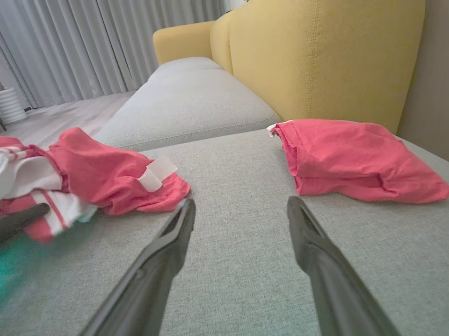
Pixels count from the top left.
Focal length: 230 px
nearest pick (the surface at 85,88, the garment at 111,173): The garment at 111,173
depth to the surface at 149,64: 130.0 in
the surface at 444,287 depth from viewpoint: 5.7 in
